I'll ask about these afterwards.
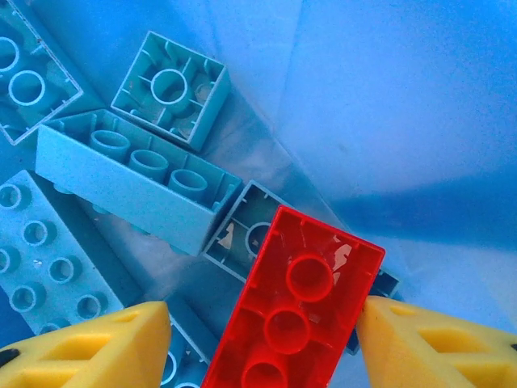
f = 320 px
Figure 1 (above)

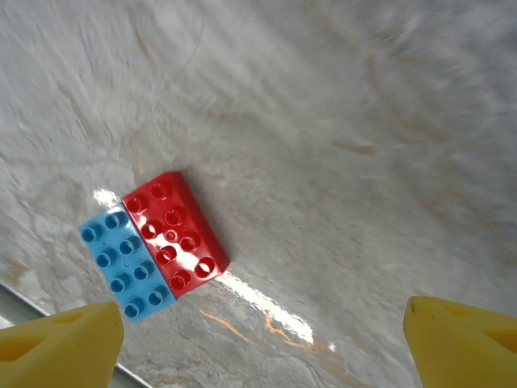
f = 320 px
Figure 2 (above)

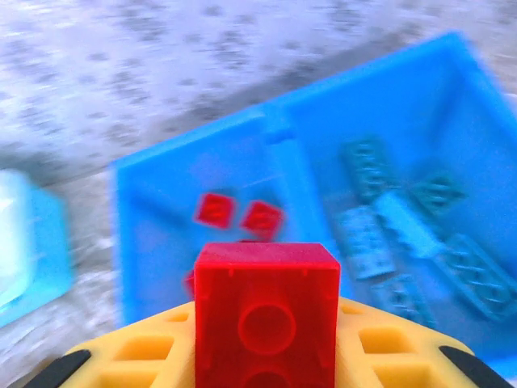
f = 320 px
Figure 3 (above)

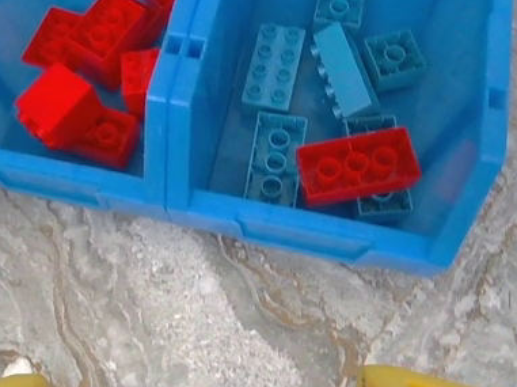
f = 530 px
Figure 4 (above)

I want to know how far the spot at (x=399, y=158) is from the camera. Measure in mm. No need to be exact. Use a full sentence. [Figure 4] The depth of the spot at (x=399, y=158) is 318 millimeters.
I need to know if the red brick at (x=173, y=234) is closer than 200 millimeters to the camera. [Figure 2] Yes
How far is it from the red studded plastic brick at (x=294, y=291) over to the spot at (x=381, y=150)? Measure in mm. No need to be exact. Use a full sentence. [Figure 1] The segment joining the red studded plastic brick at (x=294, y=291) and the spot at (x=381, y=150) has a length of 84 millimeters.
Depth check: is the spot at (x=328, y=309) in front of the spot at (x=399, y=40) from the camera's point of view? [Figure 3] Yes
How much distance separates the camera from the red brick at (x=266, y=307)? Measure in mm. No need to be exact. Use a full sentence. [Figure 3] The red brick at (x=266, y=307) is at a depth of 65 millimeters.
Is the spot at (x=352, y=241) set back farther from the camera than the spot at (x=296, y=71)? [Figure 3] No
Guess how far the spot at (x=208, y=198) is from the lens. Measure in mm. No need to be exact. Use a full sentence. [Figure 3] The depth of the spot at (x=208, y=198) is 342 millimeters.
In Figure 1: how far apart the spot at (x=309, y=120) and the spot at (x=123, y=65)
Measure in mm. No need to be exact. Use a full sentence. In the real scene, the spot at (x=309, y=120) and the spot at (x=123, y=65) are separated by 85 millimeters, point to point.
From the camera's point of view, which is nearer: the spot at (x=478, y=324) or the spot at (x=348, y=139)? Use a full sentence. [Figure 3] Checking the spot at (x=478, y=324) against the spot at (x=348, y=139), the one with less depth is the spot at (x=478, y=324).
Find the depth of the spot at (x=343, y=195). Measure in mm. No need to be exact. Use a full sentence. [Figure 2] The distance from the camera to the spot at (x=343, y=195) is 179 millimeters.
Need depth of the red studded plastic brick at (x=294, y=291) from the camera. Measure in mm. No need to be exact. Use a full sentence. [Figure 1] Measured from the camera, the red studded plastic brick at (x=294, y=291) is 83 millimeters away.
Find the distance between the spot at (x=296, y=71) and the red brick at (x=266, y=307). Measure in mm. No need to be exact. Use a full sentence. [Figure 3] distance from the spot at (x=296, y=71) to the red brick at (x=266, y=307) is roughly 331 millimeters
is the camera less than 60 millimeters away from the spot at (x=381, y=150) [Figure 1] No
